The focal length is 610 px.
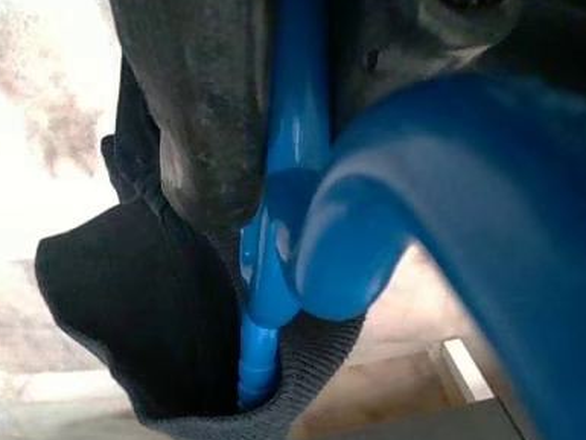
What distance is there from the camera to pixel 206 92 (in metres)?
0.065

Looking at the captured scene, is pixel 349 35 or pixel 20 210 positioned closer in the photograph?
pixel 349 35

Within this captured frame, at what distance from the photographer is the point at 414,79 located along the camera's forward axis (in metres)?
0.072

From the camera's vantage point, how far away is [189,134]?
0.225ft

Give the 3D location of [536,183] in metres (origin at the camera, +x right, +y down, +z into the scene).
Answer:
(0.022, -0.003, 0.056)

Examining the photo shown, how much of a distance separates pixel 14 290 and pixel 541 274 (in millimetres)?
1013

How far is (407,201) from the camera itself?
0.064m

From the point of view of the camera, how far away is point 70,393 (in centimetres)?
110.3

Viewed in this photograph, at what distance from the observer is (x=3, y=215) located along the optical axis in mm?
867

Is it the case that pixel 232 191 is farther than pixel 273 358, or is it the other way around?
pixel 273 358

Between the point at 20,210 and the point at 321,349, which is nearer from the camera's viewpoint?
the point at 321,349

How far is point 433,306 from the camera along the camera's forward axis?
1.186m

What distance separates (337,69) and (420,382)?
132.1 centimetres

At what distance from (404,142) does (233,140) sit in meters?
0.019

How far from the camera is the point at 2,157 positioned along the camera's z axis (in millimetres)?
816

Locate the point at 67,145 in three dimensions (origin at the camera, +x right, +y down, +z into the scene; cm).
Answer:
(-31.0, -10.3, 82.5)

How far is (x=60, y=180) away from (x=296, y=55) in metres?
0.854
